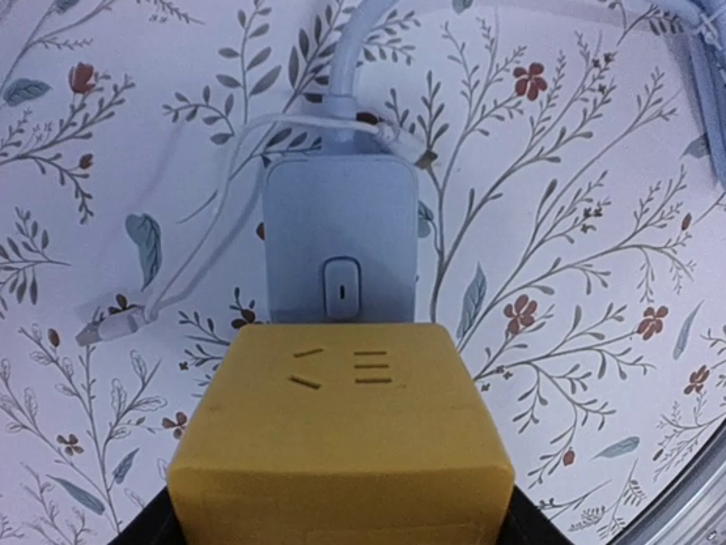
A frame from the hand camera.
depth at the spot at pixel x=593, y=462	0.200 meters
more remote of the spot at pixel x=525, y=388 and the spot at pixel x=436, y=160	The spot at pixel x=525, y=388
estimated depth of the long grey power strip near x=339, y=246	0.125 meters
